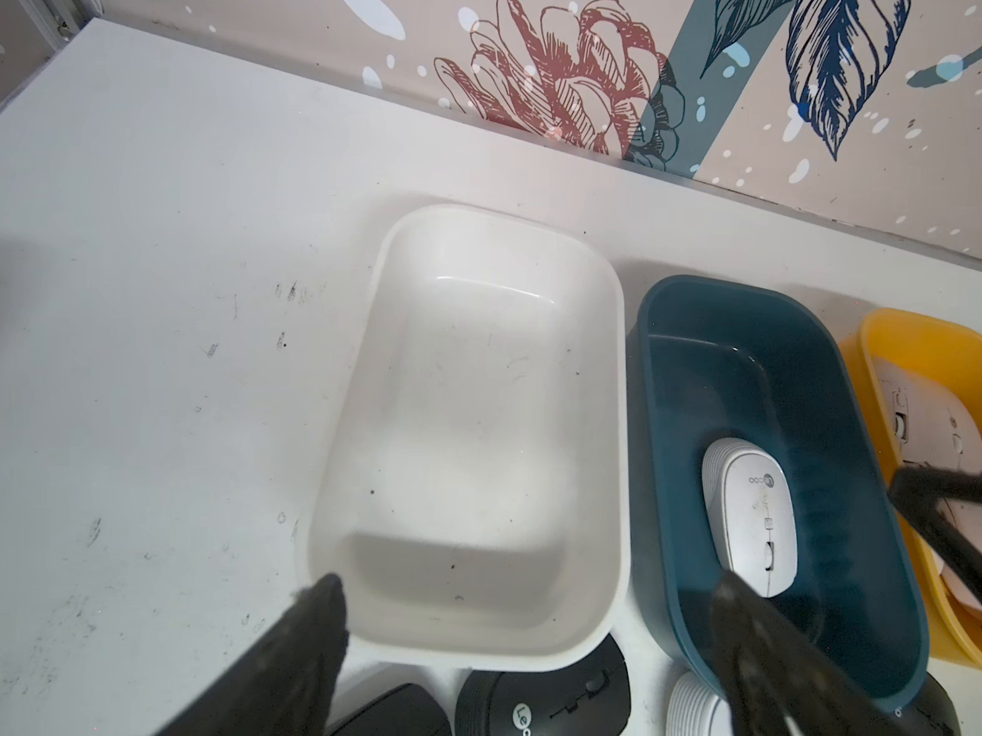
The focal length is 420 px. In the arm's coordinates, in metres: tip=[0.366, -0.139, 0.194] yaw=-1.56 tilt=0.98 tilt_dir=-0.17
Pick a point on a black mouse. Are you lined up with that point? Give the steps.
Black mouse: pixel (576, 700)
Going straight down, the gripper lands at: (448, 593)
Gap right in the image ~ 0.067 m
Gap up in the image ~ -0.047 m
Image right, in the arm's axes = (cos(yaw), sin(yaw)) = (cos(-1.56), sin(-1.56)) = (0.011, -1.000)
Image up, in the arm's axes = (-sin(yaw), cos(yaw)) = (1.000, 0.011)
Move = gap right * image right + gap up * image up = 0.067 * (0.011, -1.000) + (-0.047) * (1.000, 0.011) = (-0.046, -0.068) m
New position = tip + move = (0.366, -0.139) + (-0.046, -0.068) = (0.320, -0.207) m
Distance to move = sqrt((-0.046)**2 + (-0.068)**2) = 0.082 m
Lined up (within 0.02 m)? 0.082 >= 0.02, so no
